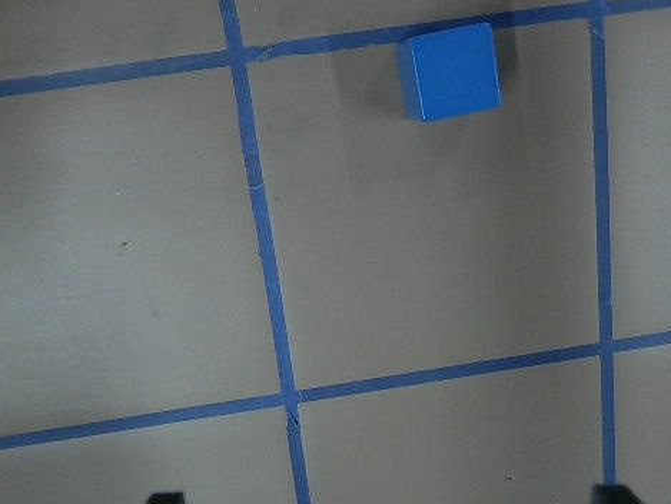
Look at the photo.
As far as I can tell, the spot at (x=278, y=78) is 43.4 centimeters from the camera.
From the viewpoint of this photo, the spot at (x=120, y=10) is 41.7 centimeters away.
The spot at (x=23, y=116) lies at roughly 42.6 centimeters from the camera.
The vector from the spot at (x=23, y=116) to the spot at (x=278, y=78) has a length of 16.5 centimeters.
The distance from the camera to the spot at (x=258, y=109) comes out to 43.8 centimeters.
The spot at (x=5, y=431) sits 47.0 centimeters from the camera.
